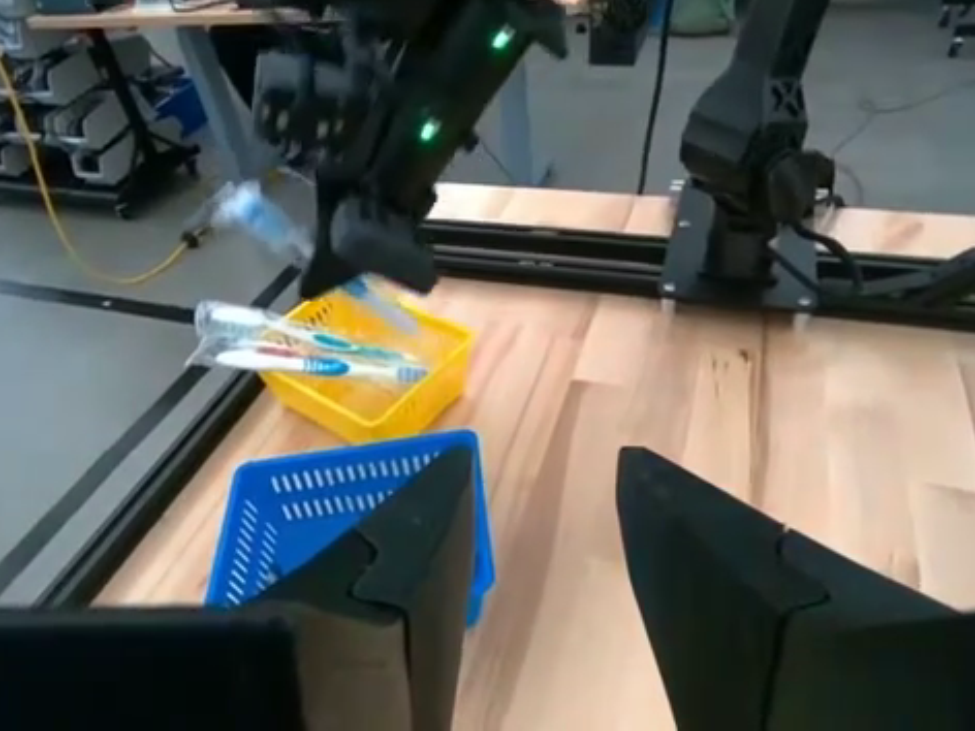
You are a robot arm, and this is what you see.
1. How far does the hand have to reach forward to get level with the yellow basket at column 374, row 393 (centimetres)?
~36.2 cm
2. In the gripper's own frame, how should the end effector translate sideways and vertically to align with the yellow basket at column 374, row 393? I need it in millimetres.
96 mm left, then 133 mm down
